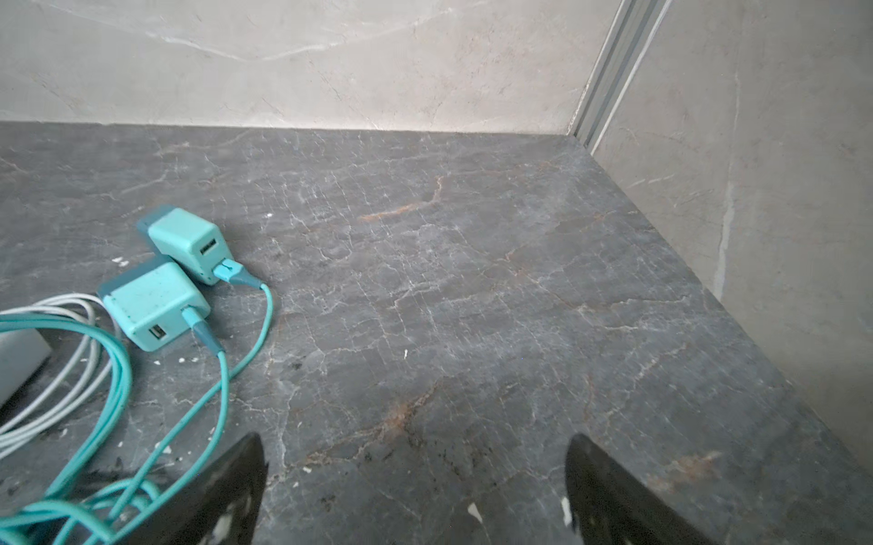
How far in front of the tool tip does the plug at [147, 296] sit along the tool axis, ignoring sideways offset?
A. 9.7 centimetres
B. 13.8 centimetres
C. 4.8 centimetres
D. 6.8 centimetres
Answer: A. 9.7 centimetres
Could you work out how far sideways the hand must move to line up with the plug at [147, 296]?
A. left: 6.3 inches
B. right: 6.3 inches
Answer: A. left: 6.3 inches
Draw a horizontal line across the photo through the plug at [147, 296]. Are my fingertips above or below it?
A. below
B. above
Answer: A. below
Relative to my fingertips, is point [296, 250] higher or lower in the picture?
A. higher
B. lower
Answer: A. higher
